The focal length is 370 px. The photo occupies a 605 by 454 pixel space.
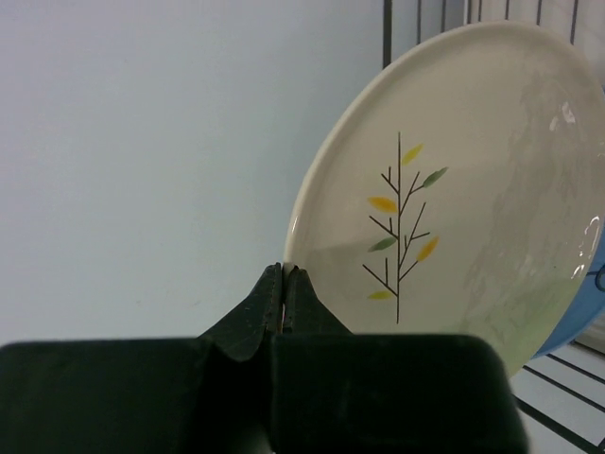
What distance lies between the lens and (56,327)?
392mm

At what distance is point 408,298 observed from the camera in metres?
0.17

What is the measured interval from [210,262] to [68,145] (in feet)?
0.62

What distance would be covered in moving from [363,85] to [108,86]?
0.976 feet

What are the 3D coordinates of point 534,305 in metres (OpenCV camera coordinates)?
(0.128, 0.043, 0.205)

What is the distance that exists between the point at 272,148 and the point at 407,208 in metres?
0.31

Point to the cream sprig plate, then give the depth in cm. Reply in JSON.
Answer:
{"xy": [473, 189], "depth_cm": 16.7}

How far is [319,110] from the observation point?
0.46 metres

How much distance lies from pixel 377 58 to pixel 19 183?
42.8cm

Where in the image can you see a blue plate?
(572, 326)

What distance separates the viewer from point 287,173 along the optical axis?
1.516 ft

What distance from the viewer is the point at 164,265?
42.4cm

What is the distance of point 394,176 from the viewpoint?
15.1cm

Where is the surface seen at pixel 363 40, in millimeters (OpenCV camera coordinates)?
(73, -237, 467)

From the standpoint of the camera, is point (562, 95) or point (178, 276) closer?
point (562, 95)

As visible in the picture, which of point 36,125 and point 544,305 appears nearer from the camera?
point 544,305

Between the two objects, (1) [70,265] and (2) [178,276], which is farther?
(2) [178,276]

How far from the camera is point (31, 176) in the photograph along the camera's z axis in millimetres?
355

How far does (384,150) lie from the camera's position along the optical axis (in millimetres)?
147
